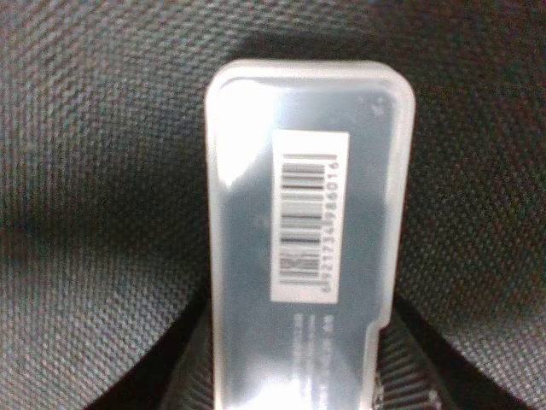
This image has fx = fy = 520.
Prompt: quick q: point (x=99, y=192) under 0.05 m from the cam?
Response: no

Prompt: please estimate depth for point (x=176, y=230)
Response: ~0.113 m

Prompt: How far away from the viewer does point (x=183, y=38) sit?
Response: ~0.098 m

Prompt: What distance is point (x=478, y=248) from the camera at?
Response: ~0.117 m

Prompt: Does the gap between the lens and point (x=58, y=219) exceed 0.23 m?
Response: no

